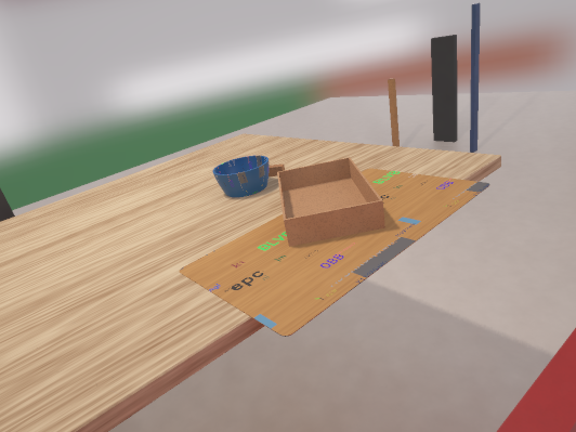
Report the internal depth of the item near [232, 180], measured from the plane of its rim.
5.9 centimetres
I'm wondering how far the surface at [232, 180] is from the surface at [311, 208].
22.2 centimetres
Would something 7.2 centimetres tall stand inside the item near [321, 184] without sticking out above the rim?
no
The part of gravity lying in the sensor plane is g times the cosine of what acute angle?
23 degrees
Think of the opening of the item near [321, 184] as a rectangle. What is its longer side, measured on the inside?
26.1 centimetres
